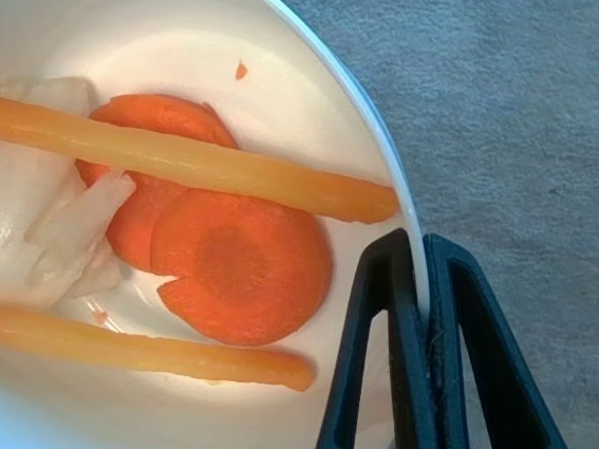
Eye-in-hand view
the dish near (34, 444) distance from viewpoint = 15 cm
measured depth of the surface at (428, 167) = 76 cm
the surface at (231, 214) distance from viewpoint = 14 cm
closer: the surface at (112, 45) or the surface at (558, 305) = the surface at (112, 45)
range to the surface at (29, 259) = 15 cm
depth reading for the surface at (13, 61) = 14 cm
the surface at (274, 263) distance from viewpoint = 14 cm
